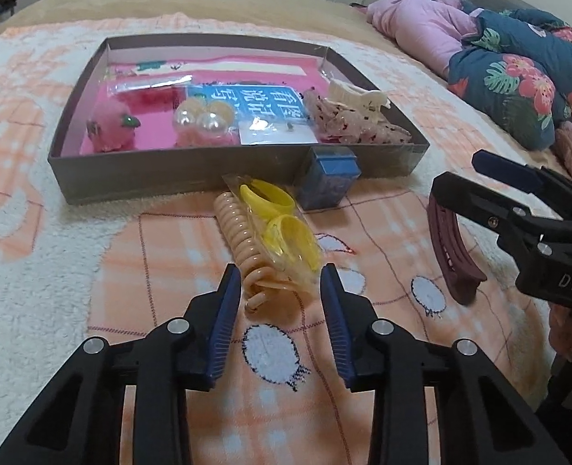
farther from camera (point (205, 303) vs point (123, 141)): Point (123, 141)
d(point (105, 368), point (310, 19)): 910 mm
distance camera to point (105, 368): 56 mm
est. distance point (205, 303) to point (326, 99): 229 mm
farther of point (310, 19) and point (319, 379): Point (310, 19)
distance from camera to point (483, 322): 165 mm
